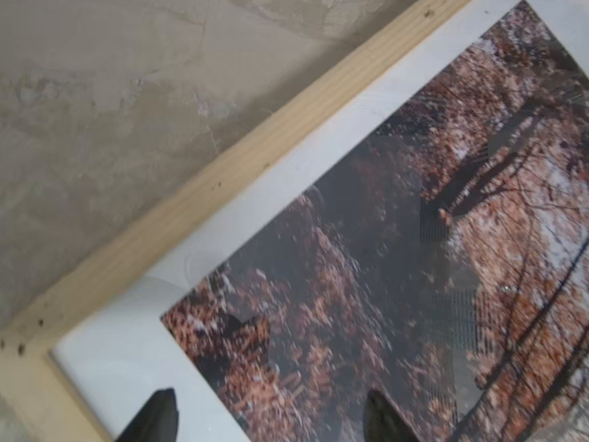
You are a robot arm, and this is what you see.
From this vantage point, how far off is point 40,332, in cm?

about 15.7 cm

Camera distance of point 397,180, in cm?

about 20.9 cm

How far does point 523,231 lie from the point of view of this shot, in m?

about 0.225 m

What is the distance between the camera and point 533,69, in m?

about 0.246 m

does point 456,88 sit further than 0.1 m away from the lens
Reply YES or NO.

YES

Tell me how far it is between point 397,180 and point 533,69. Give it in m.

about 0.133 m

